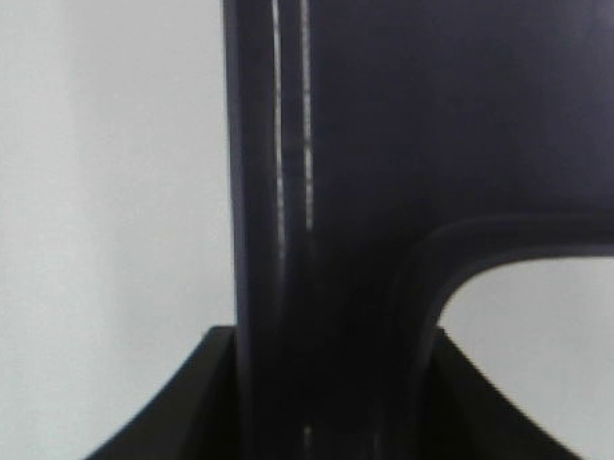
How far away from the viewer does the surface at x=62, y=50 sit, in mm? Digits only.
216
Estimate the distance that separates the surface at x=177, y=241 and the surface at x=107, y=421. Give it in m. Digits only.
0.06
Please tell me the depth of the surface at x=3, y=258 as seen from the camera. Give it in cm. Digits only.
22
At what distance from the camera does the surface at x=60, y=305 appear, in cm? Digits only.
22
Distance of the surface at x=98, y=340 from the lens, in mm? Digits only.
221
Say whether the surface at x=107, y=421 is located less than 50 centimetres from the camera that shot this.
Yes
